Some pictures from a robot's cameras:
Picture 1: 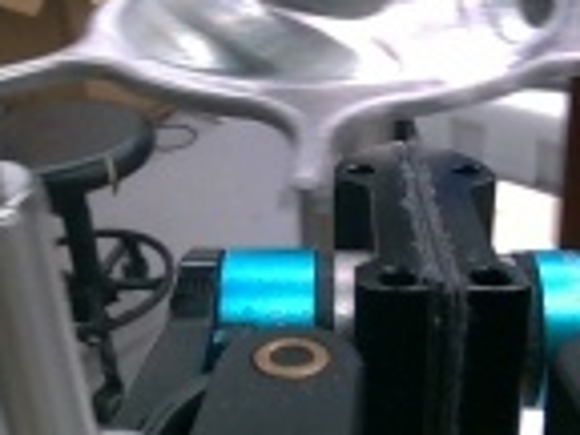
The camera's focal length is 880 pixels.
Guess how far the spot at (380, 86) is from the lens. ~11 centimetres.
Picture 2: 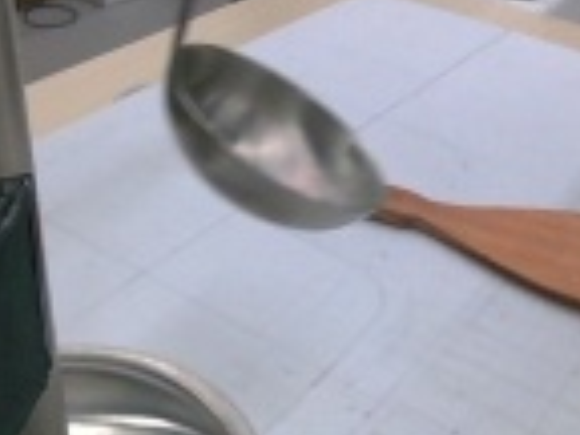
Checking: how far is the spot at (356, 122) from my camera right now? ~53 centimetres.
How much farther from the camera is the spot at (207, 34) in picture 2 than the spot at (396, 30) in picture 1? 51 centimetres.
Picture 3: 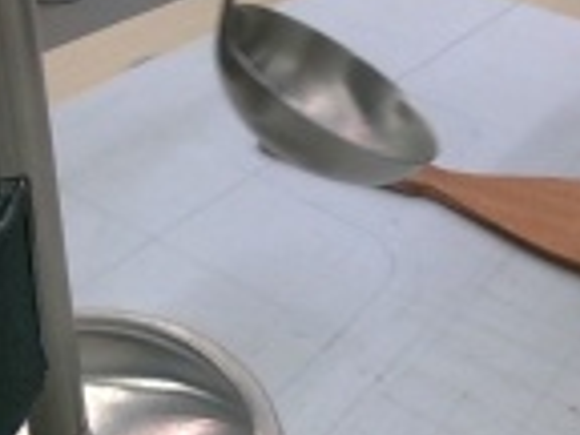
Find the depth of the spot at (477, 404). ~33 centimetres.
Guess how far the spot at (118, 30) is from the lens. ~62 centimetres.
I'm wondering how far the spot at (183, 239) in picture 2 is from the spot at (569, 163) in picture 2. ~23 centimetres.
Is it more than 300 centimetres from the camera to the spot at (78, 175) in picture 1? No.
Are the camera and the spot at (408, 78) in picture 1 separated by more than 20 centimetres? No.
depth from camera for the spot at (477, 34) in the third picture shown ~61 centimetres.
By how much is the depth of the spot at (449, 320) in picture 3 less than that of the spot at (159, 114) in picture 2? 16 centimetres.
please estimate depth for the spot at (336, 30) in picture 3 ~60 centimetres.
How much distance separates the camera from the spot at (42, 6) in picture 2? ~229 centimetres.
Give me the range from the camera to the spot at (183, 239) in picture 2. ~42 centimetres.
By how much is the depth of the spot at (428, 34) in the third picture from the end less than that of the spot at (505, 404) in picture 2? 21 centimetres.
